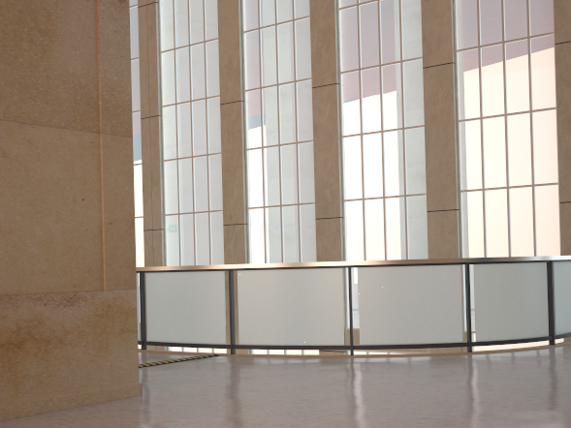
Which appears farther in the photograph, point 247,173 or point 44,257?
point 247,173

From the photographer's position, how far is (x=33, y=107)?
34.7ft

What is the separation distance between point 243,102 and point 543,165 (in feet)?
29.6

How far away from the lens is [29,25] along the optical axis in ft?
34.8

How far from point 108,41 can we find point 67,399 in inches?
186

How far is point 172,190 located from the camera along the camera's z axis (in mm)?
26325

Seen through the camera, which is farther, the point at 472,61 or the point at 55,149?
the point at 472,61

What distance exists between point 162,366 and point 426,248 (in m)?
8.44

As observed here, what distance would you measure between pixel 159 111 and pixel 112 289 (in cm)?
1590

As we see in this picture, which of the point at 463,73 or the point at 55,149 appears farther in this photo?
the point at 463,73

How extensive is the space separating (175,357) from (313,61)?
996cm

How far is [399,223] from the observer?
21.5 m

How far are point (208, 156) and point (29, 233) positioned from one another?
49.9ft

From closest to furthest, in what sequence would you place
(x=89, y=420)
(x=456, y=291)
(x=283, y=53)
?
(x=89, y=420) < (x=456, y=291) < (x=283, y=53)

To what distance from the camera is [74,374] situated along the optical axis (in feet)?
35.2

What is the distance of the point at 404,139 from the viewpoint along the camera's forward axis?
2144 centimetres

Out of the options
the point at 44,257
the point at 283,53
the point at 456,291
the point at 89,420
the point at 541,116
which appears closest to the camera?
the point at 89,420

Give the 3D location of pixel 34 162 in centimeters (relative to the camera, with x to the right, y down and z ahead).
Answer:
(-306, -63, 1051)

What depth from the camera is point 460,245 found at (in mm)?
20407

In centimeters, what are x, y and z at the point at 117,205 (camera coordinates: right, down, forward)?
(-224, -11, 1149)

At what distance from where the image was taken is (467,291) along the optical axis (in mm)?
15784

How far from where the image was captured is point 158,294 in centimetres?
1768

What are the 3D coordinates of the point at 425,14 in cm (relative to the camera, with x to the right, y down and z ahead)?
(339, -485, 2109)
